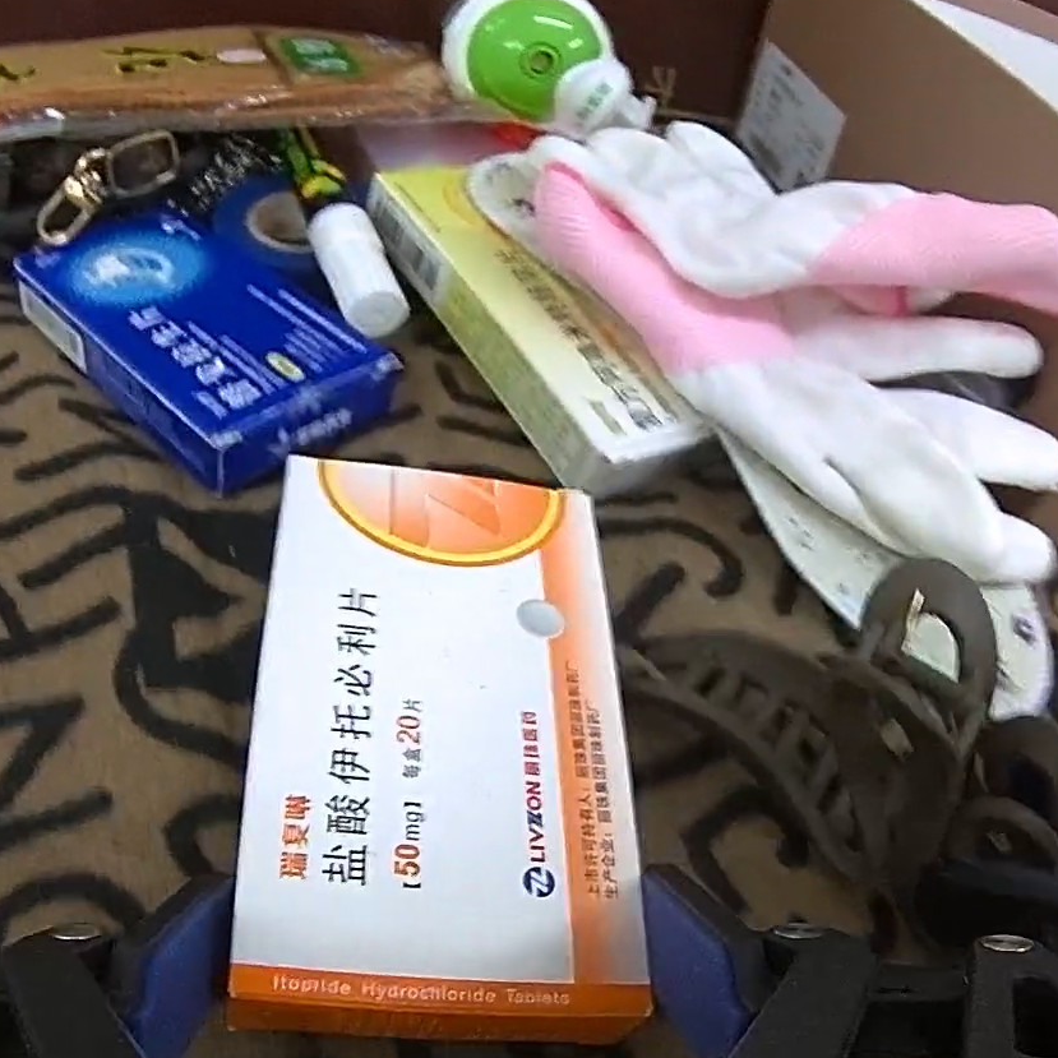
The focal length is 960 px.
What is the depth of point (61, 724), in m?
0.184
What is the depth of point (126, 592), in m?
0.203
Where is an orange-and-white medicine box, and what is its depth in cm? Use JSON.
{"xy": [439, 762], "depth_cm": 15.3}
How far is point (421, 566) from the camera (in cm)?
17.5
